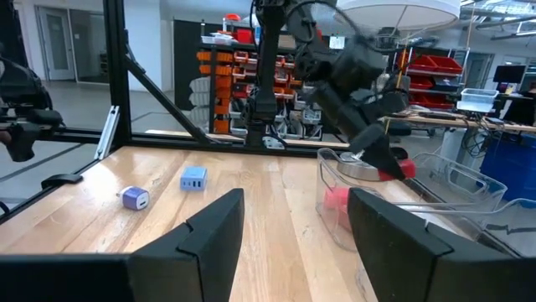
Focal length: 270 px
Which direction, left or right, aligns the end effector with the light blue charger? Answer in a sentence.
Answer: Aligning the TCP with the light blue charger requires a shift to the left.
